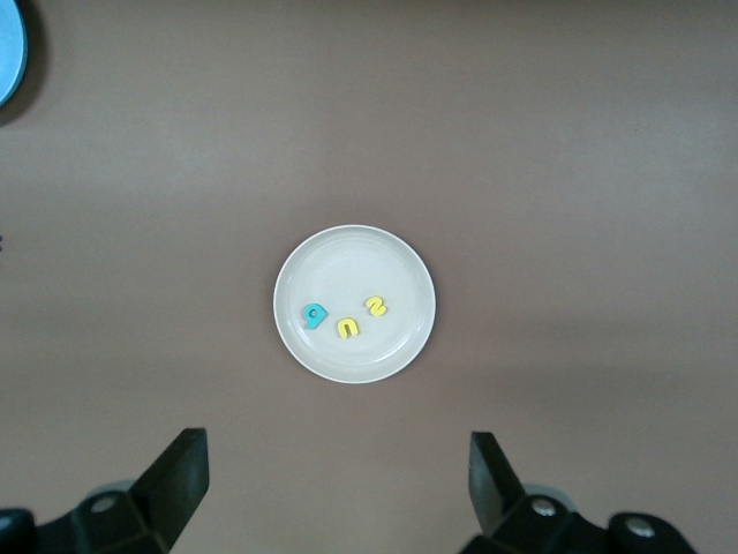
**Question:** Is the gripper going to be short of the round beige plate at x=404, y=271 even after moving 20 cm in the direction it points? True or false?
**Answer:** True

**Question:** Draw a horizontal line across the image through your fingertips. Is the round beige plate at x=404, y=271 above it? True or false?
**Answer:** True

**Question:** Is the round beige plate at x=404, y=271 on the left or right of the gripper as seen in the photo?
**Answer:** Right

